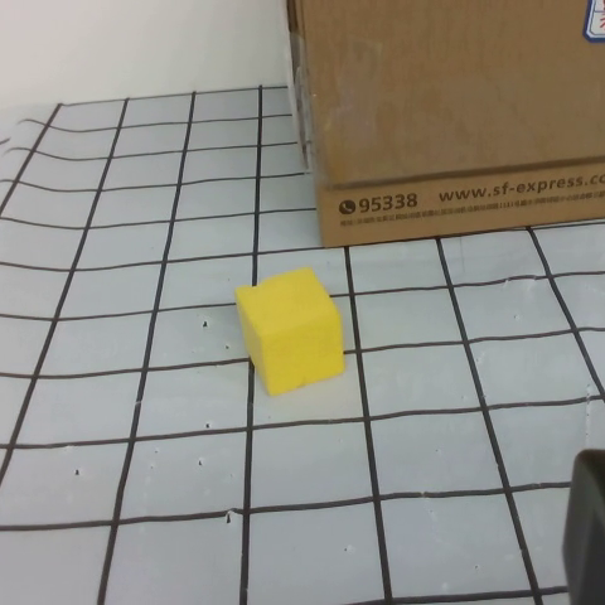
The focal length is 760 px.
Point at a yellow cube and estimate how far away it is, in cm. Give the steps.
Pixel: (289, 315)
Edges: (275, 276), (309, 383)
Span in pixels = sqrt((309 - 275)^2 + (383 - 276)^2) = 112 px
True span ≈ 4.9 cm
Distance from the camera = focal length * true span / span in pixels = 760 * 4.9 / 112 = 33.3 cm
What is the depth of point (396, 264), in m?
0.395
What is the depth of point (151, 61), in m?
0.554
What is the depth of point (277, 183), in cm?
46.6
